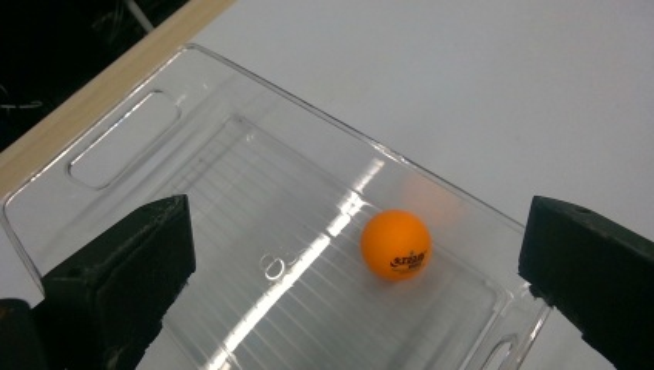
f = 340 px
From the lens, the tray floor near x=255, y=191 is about 26.0 cm away.
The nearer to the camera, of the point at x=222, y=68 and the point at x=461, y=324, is the point at x=461, y=324.
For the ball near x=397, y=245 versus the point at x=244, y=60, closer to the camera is the ball near x=397, y=245.
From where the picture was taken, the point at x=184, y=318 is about 22.5 cm away.
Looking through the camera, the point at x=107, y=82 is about 38.4 cm away.
